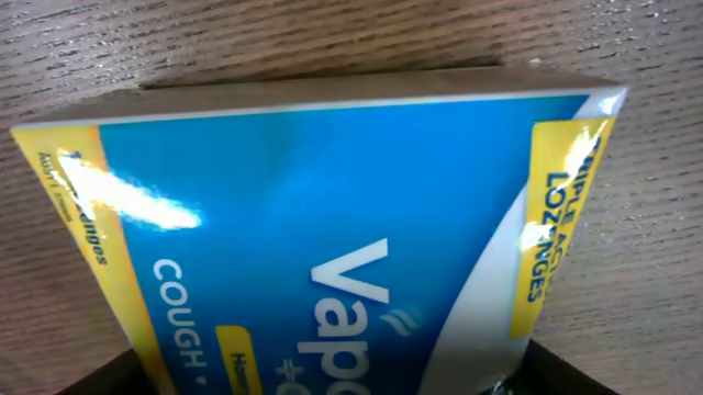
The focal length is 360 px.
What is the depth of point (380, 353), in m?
0.062
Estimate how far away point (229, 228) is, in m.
0.052
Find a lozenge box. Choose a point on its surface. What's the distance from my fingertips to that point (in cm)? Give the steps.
Where the fingertips would meet: pixel (347, 326), depth: about 9.5 cm
Lozenge box: pixel (328, 219), depth: about 5.2 cm
Ahead = object depth - fingertip depth = 5.2 - 9.5 = -4.3 cm
Right of the fingertips: about -0.3 cm
Down from the fingertips: about -3.1 cm
Straight-line distance = sqrt(ahead^2 + right^2 + down^2) = sqrt((-4.3)^2 + (-0.3)^2 + (-3.1)^2) = 5.3 cm
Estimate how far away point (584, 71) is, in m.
0.072
